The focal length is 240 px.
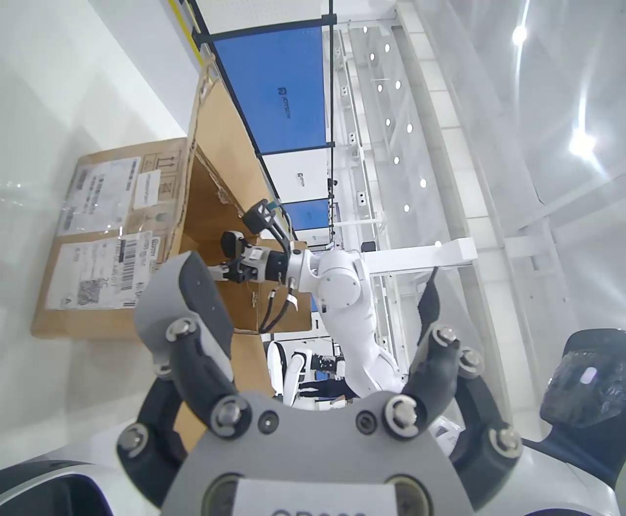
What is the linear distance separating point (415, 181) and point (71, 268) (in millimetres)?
6358

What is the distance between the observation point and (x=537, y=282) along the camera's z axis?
173.17 inches

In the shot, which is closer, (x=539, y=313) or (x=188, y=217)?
(x=188, y=217)

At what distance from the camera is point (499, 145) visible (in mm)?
4266

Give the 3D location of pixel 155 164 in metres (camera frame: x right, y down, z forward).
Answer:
(-0.200, -0.114, 0.276)

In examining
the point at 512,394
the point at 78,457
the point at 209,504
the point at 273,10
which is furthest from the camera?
the point at 512,394

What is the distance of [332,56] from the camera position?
2.040 meters

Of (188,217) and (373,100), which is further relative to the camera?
(373,100)

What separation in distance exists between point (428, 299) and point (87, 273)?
323 mm

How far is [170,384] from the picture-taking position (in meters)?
0.077

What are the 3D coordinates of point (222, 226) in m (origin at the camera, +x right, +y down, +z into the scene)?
(-0.215, -0.071, 0.517)

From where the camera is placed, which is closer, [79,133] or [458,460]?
[458,460]

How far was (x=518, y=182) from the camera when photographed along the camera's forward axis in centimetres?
411.2

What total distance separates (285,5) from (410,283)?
645.7cm

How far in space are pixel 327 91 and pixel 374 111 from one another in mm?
5084

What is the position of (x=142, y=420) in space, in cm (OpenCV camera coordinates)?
(-5.5, 5.1, 6.9)

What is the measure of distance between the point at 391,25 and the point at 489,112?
377.0 cm

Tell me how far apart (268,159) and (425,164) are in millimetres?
3992

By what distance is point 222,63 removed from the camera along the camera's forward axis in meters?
2.022

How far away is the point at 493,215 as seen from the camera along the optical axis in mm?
4525

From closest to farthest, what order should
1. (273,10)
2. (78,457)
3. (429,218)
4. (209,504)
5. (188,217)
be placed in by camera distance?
1. (209,504)
2. (78,457)
3. (188,217)
4. (273,10)
5. (429,218)

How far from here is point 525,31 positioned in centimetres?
329.7

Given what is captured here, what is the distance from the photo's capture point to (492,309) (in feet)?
14.578
